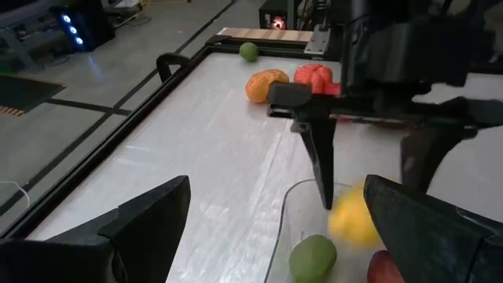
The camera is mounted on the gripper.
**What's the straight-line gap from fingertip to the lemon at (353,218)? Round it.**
5 in

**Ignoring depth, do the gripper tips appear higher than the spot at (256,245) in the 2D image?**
yes

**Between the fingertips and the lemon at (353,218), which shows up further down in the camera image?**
the lemon at (353,218)

